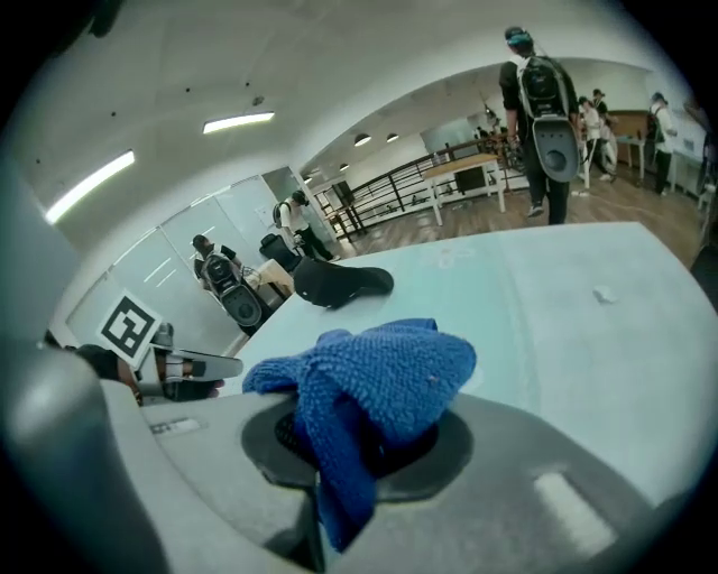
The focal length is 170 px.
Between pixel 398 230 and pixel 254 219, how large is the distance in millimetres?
2708

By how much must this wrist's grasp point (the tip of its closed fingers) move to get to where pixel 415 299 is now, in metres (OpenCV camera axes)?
(0.115, -0.031, 0.227)

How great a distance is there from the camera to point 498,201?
199.9 centimetres

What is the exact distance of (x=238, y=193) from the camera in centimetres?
249.6

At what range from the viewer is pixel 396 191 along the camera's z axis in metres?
3.145

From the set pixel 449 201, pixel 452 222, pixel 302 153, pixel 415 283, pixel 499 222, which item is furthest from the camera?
pixel 302 153

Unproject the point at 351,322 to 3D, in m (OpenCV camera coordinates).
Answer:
(-0.024, 0.074, 0.371)

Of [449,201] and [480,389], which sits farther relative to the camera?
[449,201]

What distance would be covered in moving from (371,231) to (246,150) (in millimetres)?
3181

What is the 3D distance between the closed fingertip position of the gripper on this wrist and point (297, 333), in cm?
37.3

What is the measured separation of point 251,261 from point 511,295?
3.428m

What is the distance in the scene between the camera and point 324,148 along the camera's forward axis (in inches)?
117.21

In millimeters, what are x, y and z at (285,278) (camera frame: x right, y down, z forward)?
(-1103, -153, 2303)

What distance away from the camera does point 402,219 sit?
321.1 cm

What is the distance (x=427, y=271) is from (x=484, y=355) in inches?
9.36

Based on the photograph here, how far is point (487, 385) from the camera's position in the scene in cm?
15.7

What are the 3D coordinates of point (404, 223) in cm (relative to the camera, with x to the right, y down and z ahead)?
(77.4, -121.1, 295.8)

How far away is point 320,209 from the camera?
3.911 meters

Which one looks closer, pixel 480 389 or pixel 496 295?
pixel 480 389

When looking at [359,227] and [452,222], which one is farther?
[359,227]

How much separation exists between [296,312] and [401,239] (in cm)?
227.7

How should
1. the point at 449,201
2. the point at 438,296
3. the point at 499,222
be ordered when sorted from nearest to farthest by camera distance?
the point at 438,296 < the point at 499,222 < the point at 449,201

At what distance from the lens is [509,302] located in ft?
0.725

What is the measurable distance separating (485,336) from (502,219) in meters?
2.297

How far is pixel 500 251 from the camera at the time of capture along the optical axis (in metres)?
0.314

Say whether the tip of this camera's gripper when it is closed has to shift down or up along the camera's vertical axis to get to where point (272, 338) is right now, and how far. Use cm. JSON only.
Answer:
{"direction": "down", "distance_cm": 9.8}

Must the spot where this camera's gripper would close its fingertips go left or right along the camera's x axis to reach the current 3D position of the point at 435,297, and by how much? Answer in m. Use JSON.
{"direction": "right", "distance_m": 0.149}
